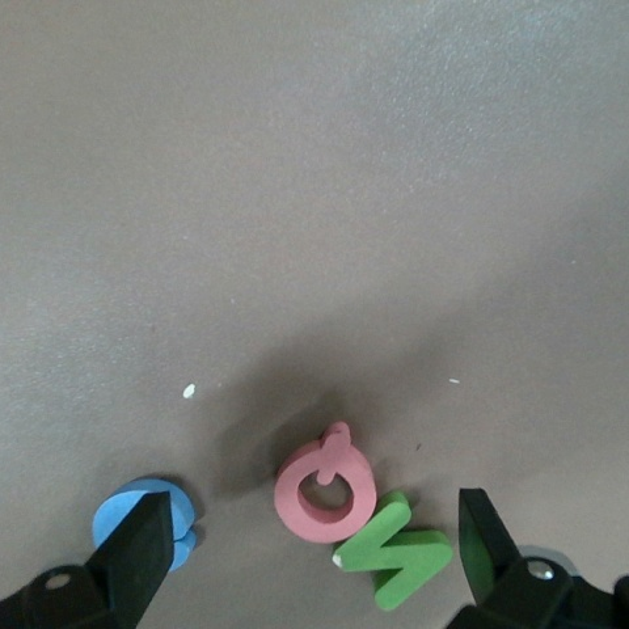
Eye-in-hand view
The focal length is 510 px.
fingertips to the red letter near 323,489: 0.008 meters
